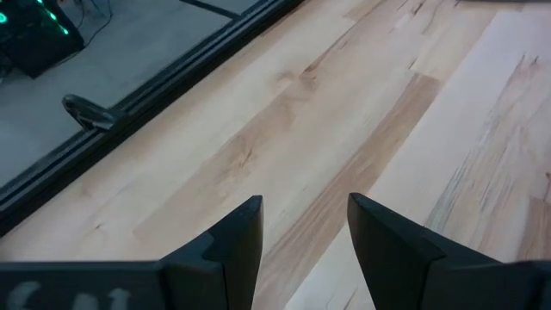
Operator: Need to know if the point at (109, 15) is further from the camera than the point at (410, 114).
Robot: Yep
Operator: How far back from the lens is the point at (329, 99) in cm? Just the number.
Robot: 27.9
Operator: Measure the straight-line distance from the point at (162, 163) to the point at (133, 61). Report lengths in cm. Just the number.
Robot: 201.0
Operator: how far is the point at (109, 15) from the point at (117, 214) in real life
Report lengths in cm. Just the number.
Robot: 287.2
